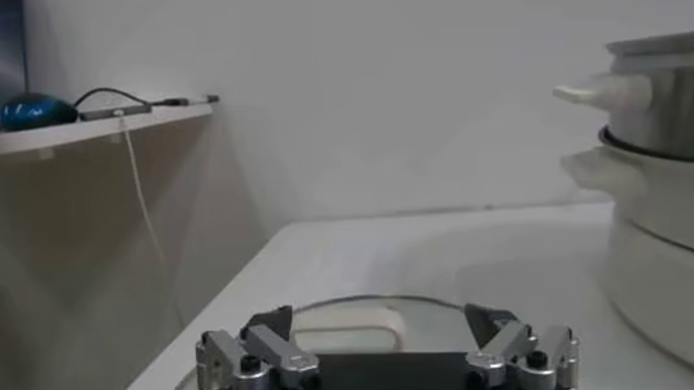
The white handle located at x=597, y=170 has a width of 2.8 cm.
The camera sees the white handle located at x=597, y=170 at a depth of 31.2 cm.
